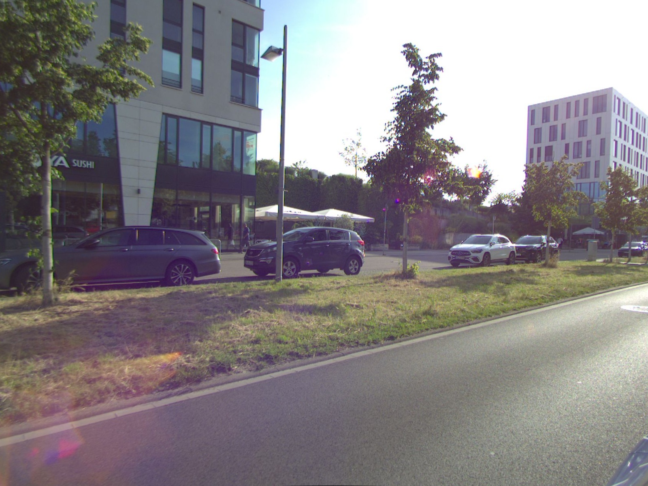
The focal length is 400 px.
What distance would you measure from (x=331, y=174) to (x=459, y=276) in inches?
1117

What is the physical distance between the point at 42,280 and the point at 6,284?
0.58 meters

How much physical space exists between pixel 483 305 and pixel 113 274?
26.9ft

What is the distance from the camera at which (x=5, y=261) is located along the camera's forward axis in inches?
327

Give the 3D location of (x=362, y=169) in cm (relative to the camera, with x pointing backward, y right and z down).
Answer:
(-1216, 116, -215)

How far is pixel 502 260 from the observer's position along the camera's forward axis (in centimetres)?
1982

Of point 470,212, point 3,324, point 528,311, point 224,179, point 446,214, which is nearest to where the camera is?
point 3,324

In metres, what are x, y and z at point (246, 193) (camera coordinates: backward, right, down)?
(-23.74, -4.52, -2.80)

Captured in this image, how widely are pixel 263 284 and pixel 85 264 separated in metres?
3.96

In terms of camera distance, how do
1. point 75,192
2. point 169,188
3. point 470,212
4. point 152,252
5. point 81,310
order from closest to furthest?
point 81,310 < point 152,252 < point 75,192 < point 169,188 < point 470,212

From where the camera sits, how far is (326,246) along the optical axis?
1304 cm

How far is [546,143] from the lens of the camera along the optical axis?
234 ft

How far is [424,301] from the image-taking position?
311 inches

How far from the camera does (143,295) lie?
823 centimetres

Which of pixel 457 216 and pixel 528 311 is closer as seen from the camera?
pixel 528 311

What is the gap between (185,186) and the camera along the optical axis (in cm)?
2149

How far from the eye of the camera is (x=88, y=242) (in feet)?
29.3

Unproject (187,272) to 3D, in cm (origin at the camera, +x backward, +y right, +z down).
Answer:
(-1016, -340, 72)

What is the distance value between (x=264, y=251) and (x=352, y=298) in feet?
14.2

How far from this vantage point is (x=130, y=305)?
23.8 ft

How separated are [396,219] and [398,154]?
30084 mm

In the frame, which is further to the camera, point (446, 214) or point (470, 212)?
point (470, 212)

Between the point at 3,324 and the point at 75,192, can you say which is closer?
the point at 3,324
